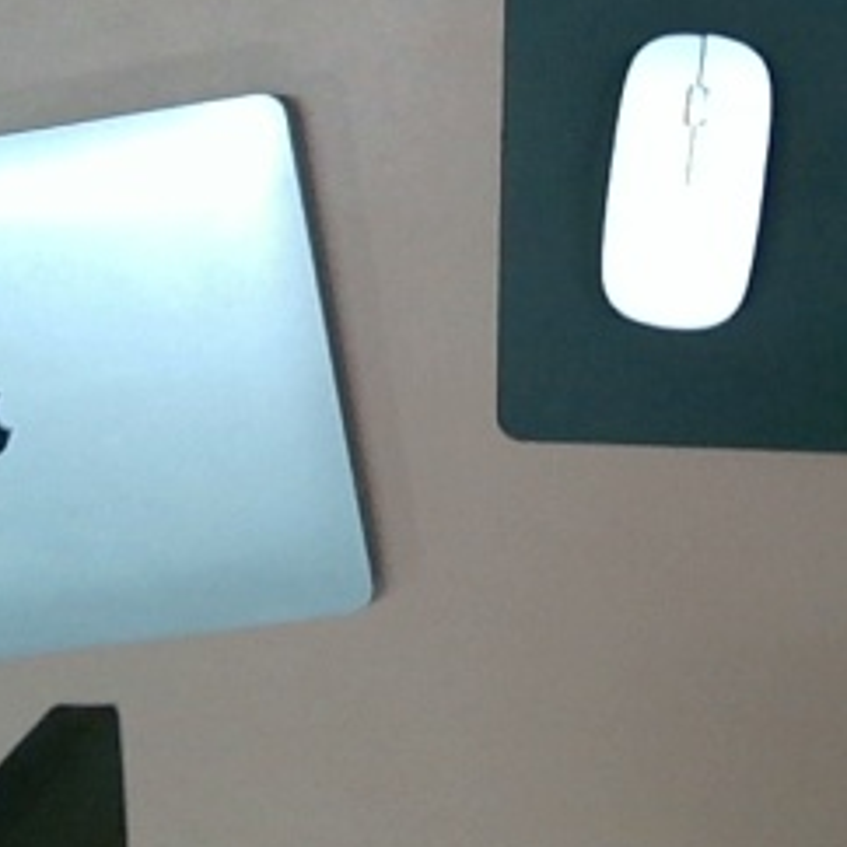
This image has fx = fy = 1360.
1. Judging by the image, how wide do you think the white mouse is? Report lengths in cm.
5.7
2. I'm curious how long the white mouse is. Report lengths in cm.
11.1
